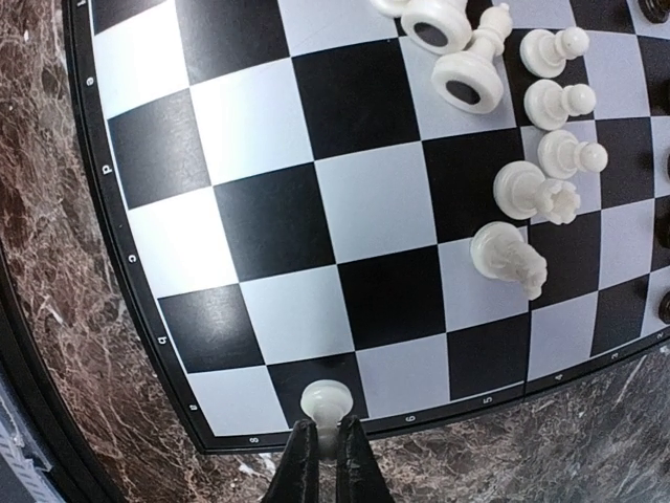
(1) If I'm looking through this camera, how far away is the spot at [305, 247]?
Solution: roughly 108 millimetres
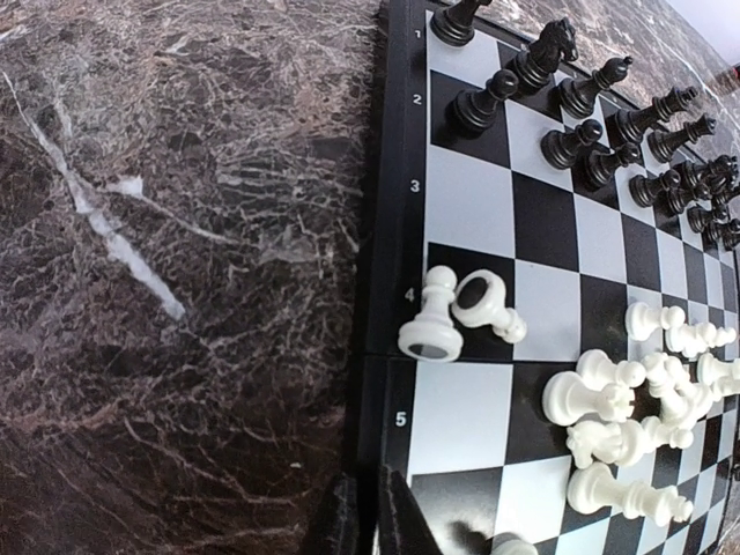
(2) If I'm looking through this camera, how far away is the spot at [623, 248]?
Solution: roughly 152 millimetres
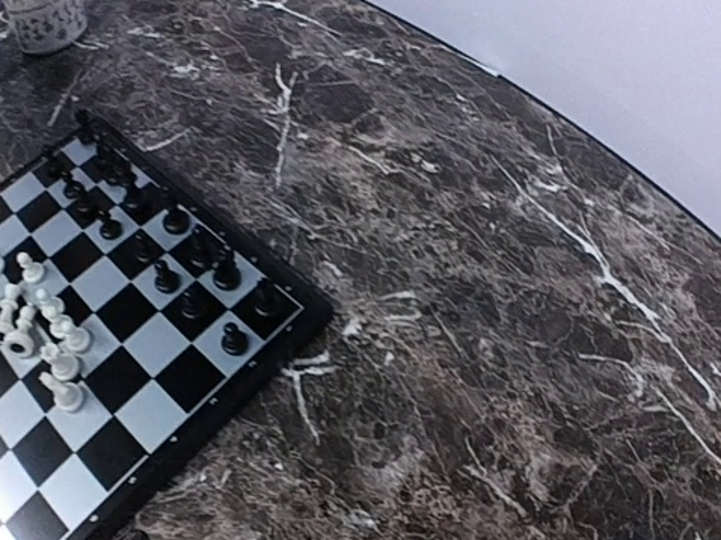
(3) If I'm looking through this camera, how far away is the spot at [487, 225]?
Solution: roughly 393 millimetres
